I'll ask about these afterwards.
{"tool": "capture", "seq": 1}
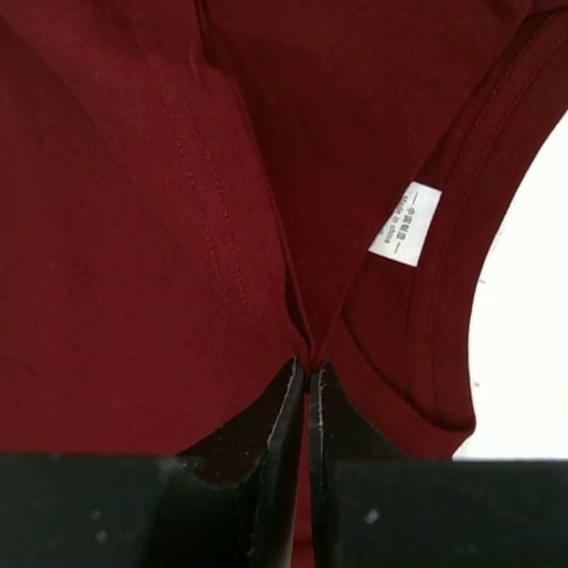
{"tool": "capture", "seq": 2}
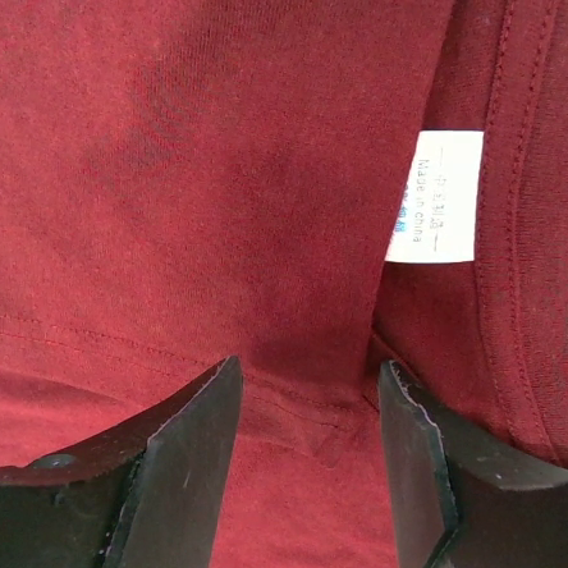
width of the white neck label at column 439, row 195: 17 millimeters
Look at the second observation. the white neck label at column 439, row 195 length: 32 millimeters
